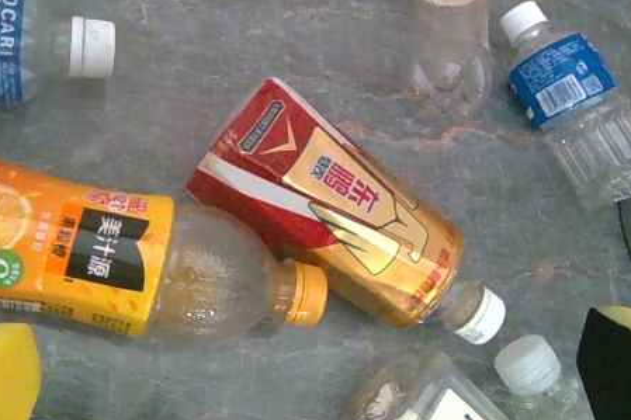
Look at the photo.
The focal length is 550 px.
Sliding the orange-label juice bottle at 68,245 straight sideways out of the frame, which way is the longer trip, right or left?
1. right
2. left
1
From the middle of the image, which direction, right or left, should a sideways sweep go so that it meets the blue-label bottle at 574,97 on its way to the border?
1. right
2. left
1
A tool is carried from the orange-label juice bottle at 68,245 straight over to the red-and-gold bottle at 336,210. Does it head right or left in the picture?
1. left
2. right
2
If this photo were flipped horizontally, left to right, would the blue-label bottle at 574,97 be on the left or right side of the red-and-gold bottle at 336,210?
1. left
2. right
1
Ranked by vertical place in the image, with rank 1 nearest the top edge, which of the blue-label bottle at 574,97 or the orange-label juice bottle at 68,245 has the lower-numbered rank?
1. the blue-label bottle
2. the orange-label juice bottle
1
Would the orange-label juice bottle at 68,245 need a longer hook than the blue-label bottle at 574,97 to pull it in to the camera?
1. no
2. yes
1
